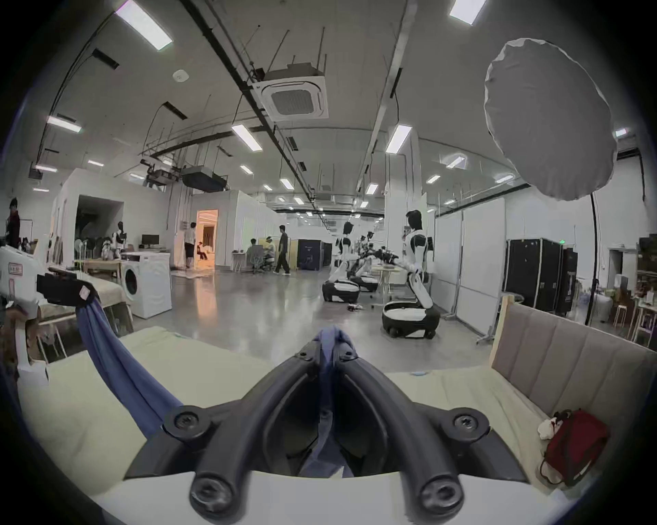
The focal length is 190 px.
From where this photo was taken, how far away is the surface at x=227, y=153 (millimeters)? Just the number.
6476
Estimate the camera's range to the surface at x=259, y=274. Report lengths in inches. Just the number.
245.8
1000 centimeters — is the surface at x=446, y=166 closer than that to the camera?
Yes.
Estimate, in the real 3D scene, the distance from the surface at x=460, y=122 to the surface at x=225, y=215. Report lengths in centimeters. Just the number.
838.9
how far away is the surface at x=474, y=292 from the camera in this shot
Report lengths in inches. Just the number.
87.2
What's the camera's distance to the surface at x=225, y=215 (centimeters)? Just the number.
628.6
